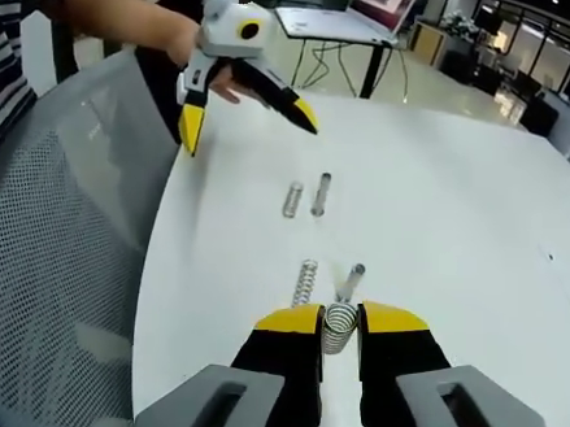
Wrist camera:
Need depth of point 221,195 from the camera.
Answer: 33.9 cm.
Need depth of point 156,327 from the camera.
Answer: 21.9 cm.
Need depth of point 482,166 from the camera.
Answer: 46.3 cm.
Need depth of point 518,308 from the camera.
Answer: 24.5 cm.
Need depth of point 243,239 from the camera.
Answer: 29.8 cm.
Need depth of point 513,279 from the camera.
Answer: 27.6 cm.
